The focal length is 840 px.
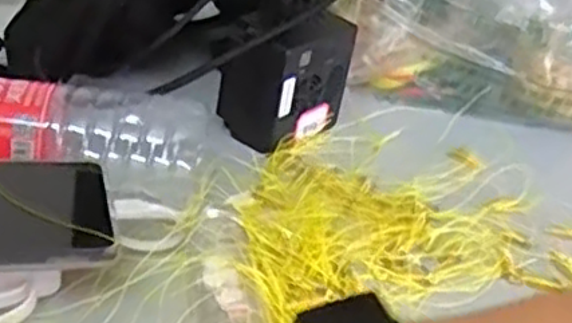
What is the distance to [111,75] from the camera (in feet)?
1.762

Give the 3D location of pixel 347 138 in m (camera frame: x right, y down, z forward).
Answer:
(0.039, -0.014, 0.544)

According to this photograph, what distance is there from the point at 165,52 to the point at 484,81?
22.0 centimetres

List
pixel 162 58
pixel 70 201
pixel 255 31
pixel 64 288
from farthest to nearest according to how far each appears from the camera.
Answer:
pixel 162 58, pixel 255 31, pixel 70 201, pixel 64 288

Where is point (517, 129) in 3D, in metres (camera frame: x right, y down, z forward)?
(0.157, -0.021, 0.586)

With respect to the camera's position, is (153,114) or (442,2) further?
(442,2)

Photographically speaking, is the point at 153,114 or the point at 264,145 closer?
the point at 153,114

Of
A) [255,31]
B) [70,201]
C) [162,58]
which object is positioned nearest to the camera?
[70,201]

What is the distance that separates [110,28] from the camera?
512 millimetres

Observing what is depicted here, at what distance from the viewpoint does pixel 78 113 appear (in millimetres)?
438

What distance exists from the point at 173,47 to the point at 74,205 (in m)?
0.152

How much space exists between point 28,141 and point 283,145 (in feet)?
0.545

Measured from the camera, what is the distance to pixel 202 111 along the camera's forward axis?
457mm

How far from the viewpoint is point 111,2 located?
0.473m

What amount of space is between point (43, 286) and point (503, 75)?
350mm

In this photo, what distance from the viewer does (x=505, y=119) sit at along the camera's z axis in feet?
1.945

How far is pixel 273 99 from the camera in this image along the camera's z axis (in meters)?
0.505

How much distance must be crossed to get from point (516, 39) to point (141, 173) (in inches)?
10.46

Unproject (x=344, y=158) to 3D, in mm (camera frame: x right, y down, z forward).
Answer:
(36, -2, 522)

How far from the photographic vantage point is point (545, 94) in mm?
579

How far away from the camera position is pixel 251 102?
518 mm

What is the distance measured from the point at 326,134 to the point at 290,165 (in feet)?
0.159
